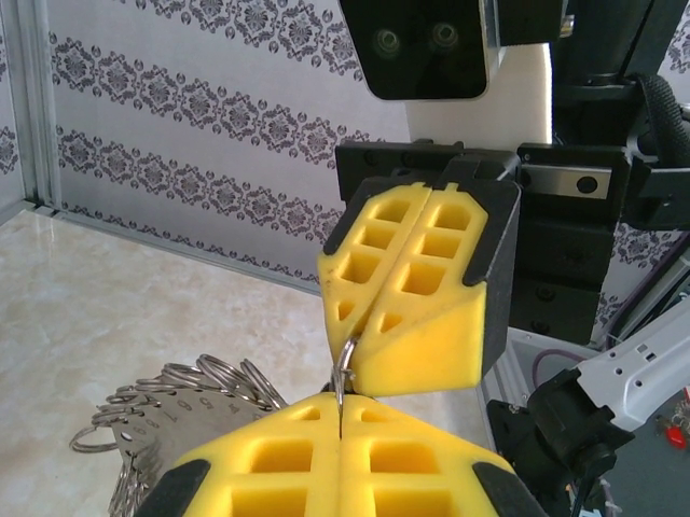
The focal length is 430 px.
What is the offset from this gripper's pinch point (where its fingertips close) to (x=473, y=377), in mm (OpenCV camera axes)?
(37, -2, 23)

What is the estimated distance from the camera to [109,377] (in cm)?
45.1

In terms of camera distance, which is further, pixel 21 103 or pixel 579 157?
pixel 21 103

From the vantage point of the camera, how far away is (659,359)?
1.237 ft

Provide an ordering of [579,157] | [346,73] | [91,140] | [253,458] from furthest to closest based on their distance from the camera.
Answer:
1. [91,140]
2. [346,73]
3. [579,157]
4. [253,458]

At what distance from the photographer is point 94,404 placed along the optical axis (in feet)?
1.38

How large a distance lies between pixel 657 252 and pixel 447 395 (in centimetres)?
43.5

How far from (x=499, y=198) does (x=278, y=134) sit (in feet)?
1.81

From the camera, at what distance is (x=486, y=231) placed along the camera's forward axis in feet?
0.38

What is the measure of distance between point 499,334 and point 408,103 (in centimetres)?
9.0

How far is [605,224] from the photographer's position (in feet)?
0.46

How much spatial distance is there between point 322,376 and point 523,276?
41.7 cm

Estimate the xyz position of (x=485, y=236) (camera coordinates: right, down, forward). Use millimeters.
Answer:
(40, -7, 115)

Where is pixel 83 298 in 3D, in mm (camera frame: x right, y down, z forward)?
(-318, 46, 526)

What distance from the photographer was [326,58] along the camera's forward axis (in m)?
0.57

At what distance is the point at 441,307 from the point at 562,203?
0.07 metres

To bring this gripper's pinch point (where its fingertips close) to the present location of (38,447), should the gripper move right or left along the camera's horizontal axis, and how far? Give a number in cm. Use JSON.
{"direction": "left", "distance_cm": 26.9}

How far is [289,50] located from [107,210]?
41.7 cm

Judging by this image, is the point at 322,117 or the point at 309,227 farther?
the point at 309,227

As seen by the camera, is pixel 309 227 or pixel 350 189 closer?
pixel 350 189

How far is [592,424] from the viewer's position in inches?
15.76

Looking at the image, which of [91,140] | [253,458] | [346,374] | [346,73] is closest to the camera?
[253,458]

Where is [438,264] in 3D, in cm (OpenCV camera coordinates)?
(2.7, 0.1, 11.4)

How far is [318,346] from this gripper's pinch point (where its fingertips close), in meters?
0.49

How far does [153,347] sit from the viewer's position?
49.9cm

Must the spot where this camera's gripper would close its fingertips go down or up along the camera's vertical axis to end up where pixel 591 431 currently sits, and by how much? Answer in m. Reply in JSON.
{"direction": "down", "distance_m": 0.127}

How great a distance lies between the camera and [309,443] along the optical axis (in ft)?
0.23
